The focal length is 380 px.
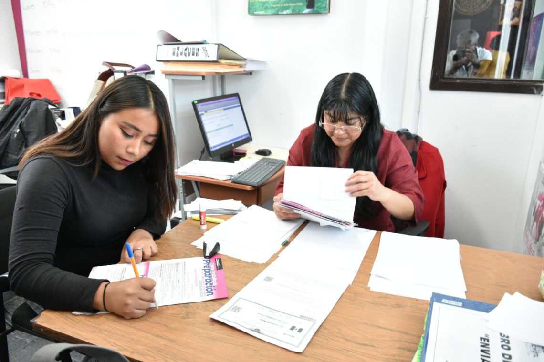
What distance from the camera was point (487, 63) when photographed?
212 cm

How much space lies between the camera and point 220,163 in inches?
90.0

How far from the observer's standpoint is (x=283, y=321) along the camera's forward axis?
84 cm

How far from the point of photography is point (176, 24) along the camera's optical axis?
2.39 m

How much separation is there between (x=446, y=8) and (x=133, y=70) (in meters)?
1.86

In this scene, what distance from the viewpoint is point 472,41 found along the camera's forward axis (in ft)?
6.98

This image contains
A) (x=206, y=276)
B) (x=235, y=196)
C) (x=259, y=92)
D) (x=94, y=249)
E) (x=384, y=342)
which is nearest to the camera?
(x=384, y=342)

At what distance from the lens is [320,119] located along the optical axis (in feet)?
5.12

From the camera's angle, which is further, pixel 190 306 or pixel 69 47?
pixel 69 47

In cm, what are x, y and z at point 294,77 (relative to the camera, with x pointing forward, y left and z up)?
(261, -15, 71)

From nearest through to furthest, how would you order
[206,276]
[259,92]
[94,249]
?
[206,276], [94,249], [259,92]

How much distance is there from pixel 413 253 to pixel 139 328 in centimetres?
80

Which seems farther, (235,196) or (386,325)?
(235,196)

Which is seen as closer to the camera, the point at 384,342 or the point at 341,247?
the point at 384,342

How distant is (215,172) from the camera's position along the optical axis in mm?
2123

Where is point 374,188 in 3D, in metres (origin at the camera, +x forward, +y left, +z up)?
(1.30, -0.35, -0.03)

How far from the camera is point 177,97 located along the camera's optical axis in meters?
2.36

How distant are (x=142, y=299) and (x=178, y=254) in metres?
0.29

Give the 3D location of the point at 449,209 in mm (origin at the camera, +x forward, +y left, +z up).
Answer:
(2379, -1103, -179)

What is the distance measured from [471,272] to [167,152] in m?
0.98

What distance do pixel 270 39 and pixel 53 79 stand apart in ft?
6.36

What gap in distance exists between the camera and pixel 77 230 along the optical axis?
3.74 feet

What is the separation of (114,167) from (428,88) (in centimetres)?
185
